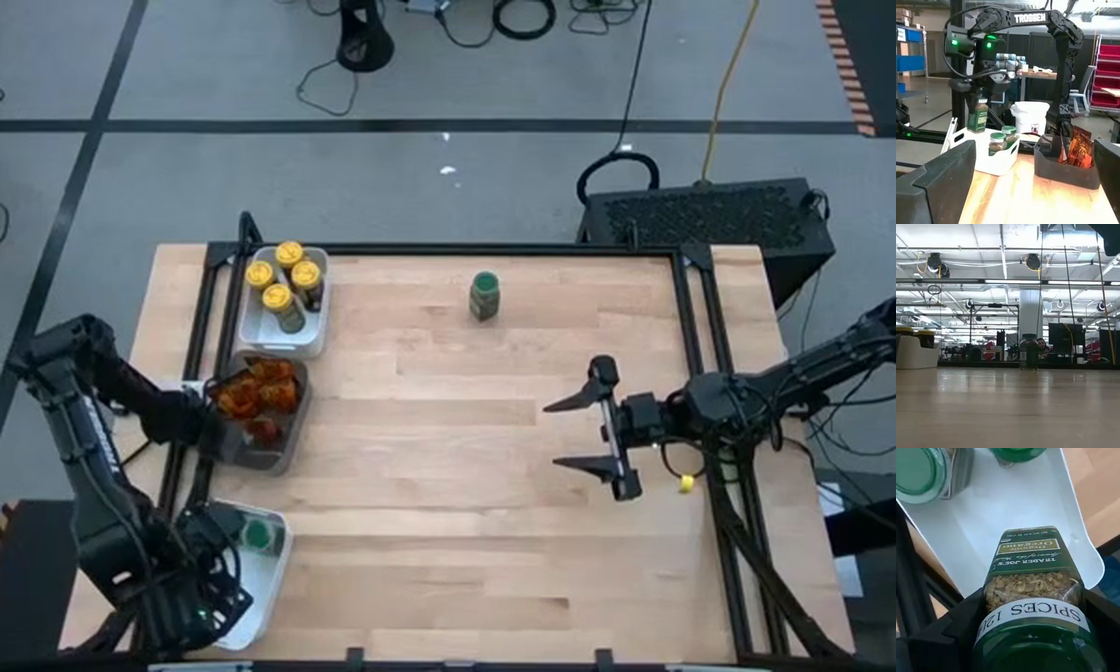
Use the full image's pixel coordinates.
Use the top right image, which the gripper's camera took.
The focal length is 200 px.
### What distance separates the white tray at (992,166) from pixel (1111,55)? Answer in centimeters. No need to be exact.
~389 cm

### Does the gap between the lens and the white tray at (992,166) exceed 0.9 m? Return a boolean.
false

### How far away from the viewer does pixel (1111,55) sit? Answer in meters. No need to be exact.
~3.70 m

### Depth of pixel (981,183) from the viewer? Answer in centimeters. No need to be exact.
~53 cm

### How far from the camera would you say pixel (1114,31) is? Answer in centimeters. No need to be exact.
~453 cm

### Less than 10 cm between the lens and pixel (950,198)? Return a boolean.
true

